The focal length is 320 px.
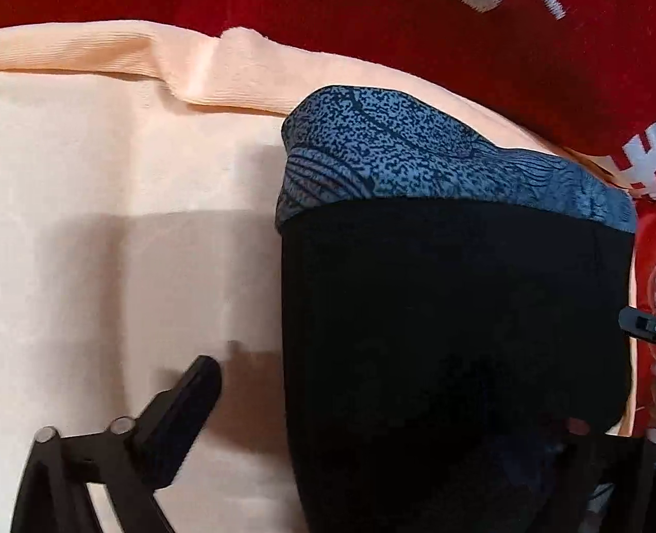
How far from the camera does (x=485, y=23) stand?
11.7 cm

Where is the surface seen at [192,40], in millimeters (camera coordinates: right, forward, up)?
(-73, 124, 117)

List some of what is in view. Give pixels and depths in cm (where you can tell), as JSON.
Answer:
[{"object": "blue patterned waistband", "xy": [399, 158]}, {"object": "pants", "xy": [450, 318]}, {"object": "peach sheet", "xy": [89, 225], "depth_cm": 11.7}]

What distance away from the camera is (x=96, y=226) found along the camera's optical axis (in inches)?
4.67

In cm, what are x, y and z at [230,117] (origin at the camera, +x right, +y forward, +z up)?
(-5.2, 14.8, 7.8)

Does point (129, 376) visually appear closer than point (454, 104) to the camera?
Yes

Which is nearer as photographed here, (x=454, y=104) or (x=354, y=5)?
(x=354, y=5)

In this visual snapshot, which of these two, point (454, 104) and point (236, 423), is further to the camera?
point (454, 104)

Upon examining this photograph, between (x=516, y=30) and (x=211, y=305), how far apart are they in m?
0.214

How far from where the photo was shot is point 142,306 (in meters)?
0.126

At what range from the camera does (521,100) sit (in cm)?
17.8

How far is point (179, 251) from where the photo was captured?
0.133m

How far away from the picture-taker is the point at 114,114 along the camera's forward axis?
127 millimetres

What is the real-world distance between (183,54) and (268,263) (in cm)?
11.9

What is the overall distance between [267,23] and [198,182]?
0.307ft

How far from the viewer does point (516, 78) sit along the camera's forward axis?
155 mm

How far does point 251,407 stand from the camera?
13.3 cm

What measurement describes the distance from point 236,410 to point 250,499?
0.054 metres
